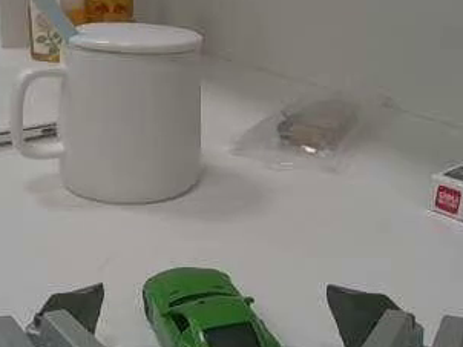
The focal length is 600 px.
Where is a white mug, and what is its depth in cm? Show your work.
Position in the image: (128, 145)
Edges: (11, 112), (200, 112)
Span in pixels = 200 - 11 = 189 px
Physical span ≈ 11.0 cm
Distance from the camera = focal length * physical span / span in pixels = 600 * 11.0 / 189 = 34.9 cm
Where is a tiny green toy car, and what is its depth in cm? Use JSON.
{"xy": [197, 312], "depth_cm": 21.9}
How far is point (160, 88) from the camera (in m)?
0.344
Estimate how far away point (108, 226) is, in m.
0.333
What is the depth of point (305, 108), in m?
0.511
